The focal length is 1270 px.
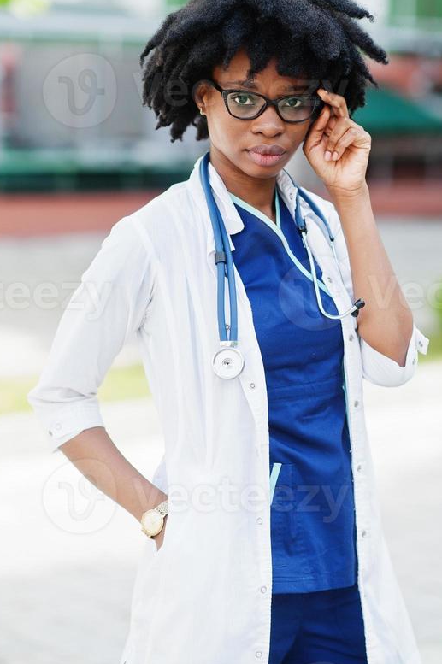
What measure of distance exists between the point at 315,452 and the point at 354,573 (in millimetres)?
278

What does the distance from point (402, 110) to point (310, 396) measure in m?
19.6

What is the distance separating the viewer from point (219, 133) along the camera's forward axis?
2.72 meters

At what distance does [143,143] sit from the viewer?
19.8 meters

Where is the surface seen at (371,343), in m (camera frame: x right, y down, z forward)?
(0.33, 0.02, 2.77)

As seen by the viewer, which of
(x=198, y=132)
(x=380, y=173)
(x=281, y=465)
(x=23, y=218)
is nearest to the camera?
(x=281, y=465)

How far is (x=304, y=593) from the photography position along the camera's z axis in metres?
2.63

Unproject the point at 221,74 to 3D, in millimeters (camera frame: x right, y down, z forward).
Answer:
(2, -546, 2687)

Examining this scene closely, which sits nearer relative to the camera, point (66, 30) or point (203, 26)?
point (203, 26)

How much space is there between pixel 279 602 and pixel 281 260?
0.72 metres

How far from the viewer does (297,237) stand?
2.83 metres

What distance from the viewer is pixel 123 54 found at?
1938cm

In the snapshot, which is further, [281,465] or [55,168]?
[55,168]

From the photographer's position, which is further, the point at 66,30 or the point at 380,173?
the point at 380,173

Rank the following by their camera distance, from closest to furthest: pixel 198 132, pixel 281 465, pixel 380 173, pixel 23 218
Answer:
pixel 281 465
pixel 198 132
pixel 23 218
pixel 380 173

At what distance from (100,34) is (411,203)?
21.8ft

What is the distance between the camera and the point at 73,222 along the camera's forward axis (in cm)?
1891

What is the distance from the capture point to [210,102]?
2.76 m

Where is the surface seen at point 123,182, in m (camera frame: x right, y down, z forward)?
(-1.50, -2.30, 19.47)

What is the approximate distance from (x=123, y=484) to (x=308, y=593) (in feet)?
1.47

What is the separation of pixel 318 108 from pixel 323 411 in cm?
67

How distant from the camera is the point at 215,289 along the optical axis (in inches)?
103

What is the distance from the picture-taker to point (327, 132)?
283 centimetres
